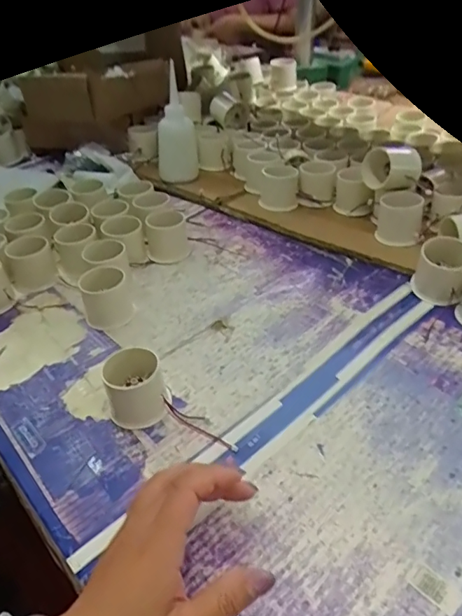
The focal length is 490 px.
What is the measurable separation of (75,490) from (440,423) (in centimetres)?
30.3

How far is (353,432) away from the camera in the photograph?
416 mm

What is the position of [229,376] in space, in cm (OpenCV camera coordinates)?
(-0.1, 6.6, 47.6)

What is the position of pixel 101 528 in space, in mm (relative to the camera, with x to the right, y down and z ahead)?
(-96, 164, 366)

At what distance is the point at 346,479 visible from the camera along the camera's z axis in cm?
38.3

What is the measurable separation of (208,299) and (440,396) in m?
0.271

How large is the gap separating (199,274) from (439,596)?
1.358 ft

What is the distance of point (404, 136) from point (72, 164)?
56.4 cm

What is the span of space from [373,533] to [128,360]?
0.238m

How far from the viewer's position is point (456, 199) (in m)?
0.595

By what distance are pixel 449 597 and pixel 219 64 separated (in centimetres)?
104.0

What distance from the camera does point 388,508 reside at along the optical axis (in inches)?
14.27

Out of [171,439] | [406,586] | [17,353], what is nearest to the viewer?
[406,586]

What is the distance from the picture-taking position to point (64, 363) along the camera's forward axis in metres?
0.506

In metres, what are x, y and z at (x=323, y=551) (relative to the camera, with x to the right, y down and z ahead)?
(0.064, 0.169, 0.342)

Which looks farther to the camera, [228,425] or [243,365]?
[243,365]

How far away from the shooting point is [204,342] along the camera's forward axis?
0.517m

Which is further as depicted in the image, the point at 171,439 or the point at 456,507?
the point at 171,439

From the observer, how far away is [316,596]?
32.0 centimetres

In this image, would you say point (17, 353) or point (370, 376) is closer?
point (370, 376)

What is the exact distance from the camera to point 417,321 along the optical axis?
19.89 inches

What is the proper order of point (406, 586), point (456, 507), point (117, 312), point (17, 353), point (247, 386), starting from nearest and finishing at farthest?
point (406, 586) → point (456, 507) → point (247, 386) → point (17, 353) → point (117, 312)

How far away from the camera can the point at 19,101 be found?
916 millimetres
